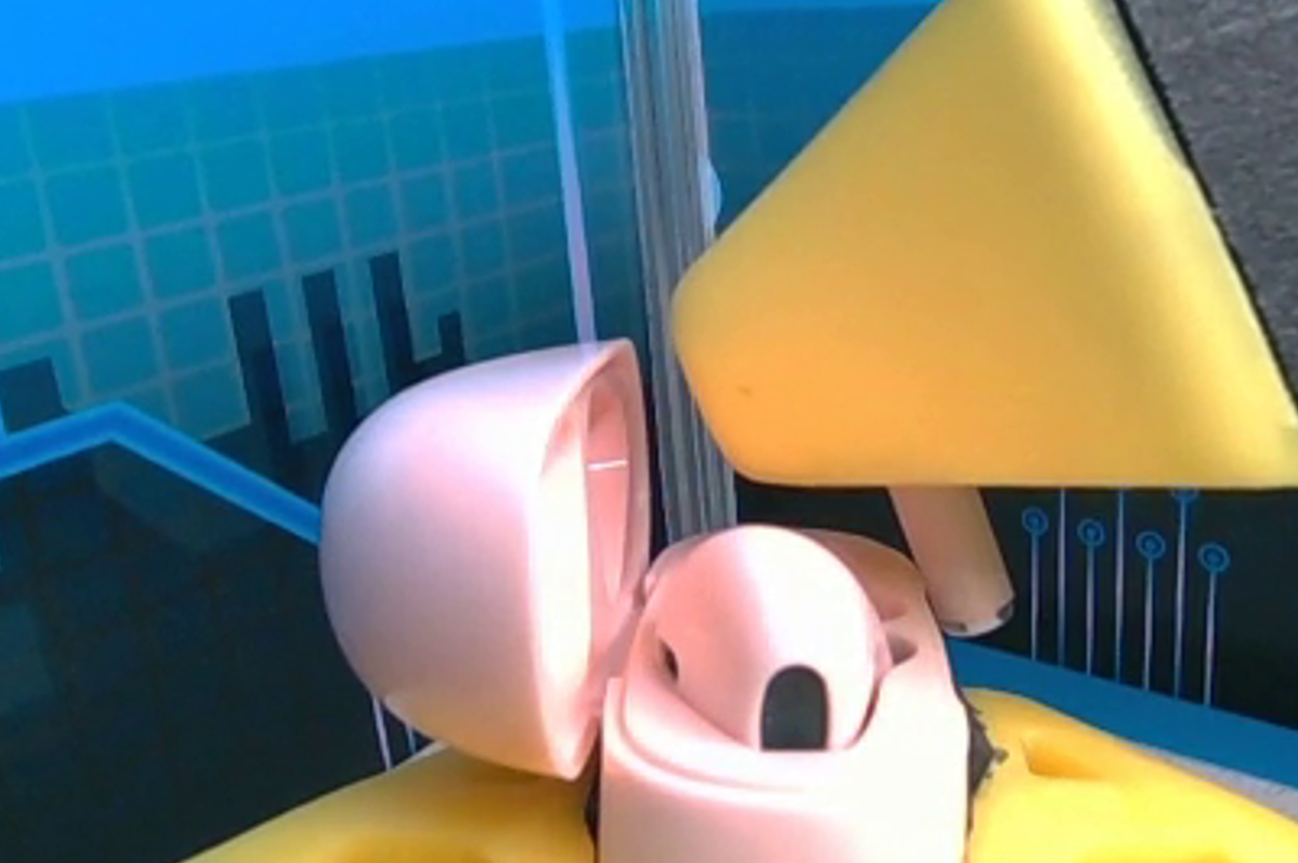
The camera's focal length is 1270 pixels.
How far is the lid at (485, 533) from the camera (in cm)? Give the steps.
Real size ≈ 2.6 cm
Opposite edges: (485, 364), (485, 757)
Size in pixels = 757 − 364 = 393 px
Depth = focal length × real size ÷ size in pixels = 1270 × 2.6 ÷ 393 = 8.4 cm
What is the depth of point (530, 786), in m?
0.08
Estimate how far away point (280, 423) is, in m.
0.66
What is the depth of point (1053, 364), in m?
0.07
